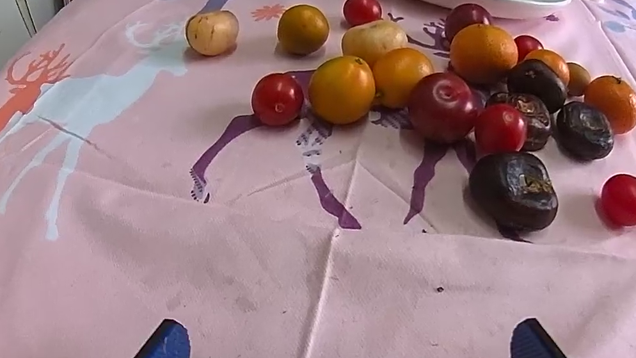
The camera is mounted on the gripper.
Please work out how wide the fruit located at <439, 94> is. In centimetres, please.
approx. 3.8 cm

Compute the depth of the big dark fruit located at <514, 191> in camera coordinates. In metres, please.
approx. 0.171 m

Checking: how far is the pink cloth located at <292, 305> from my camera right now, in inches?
approx. 6.0 in

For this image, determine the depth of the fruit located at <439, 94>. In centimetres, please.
approx. 19.3 cm

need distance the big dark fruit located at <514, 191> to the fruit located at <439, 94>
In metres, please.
approx. 0.063 m

